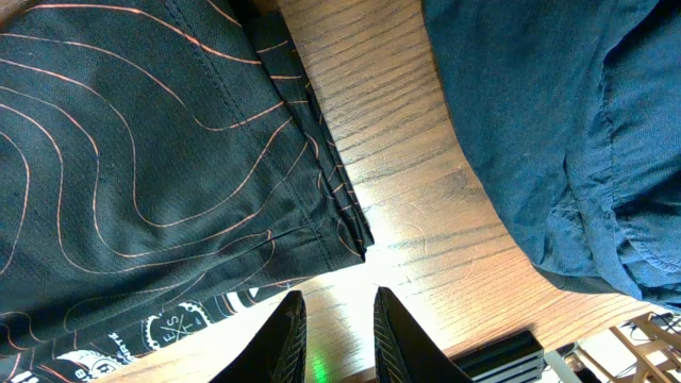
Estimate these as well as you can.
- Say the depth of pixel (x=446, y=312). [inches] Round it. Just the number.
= 11
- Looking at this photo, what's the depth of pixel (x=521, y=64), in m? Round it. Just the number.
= 0.14
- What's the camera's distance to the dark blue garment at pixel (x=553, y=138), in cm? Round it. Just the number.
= 16
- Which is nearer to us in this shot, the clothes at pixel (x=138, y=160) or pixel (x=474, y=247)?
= clothes at pixel (x=138, y=160)
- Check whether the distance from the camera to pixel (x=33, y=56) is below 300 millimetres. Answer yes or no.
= yes
